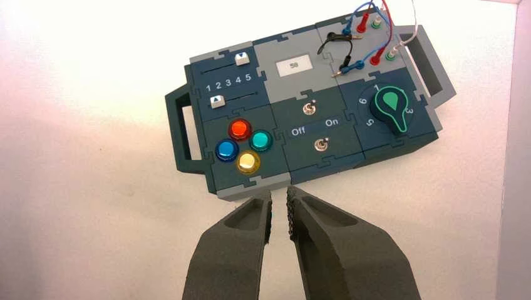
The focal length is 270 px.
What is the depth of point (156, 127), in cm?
47.4
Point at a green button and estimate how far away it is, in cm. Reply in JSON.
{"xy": [260, 140], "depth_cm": 35.3}
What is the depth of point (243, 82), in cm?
38.7
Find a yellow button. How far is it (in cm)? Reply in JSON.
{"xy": [248, 162], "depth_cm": 34.6}
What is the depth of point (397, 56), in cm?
37.4
